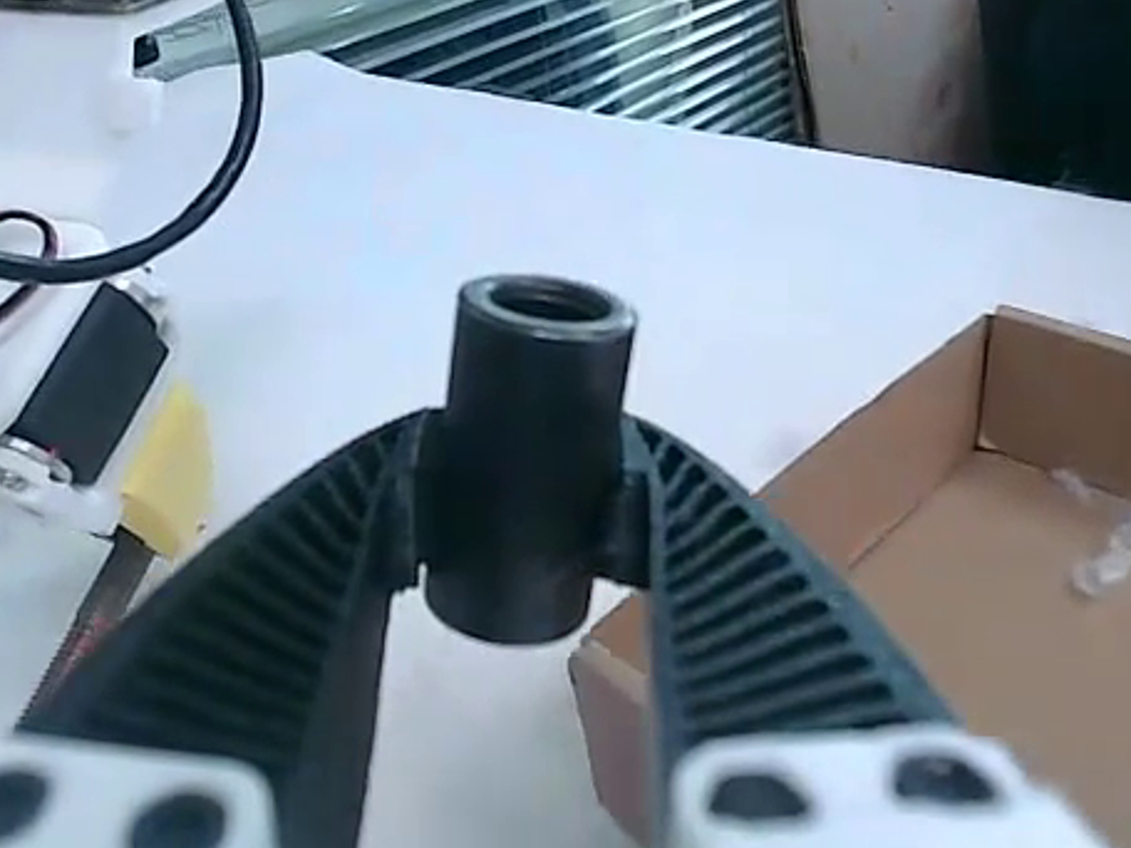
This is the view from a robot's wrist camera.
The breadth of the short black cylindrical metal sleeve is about 21 mm.
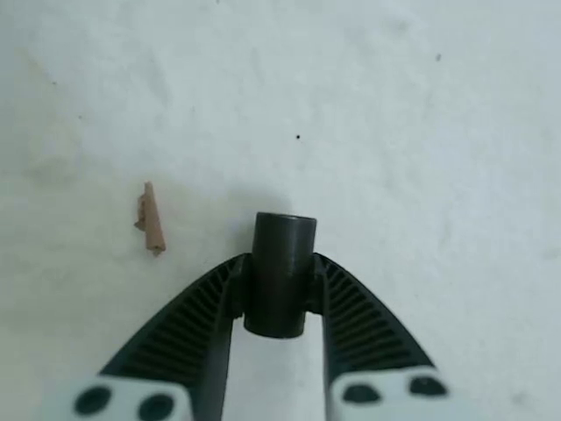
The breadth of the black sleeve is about 18 mm.
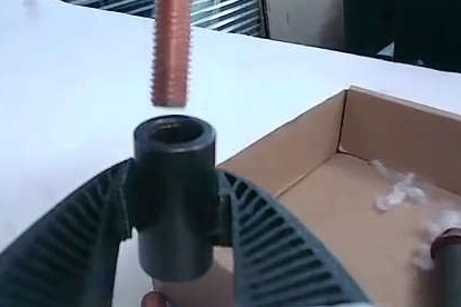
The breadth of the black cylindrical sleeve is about 19 mm.
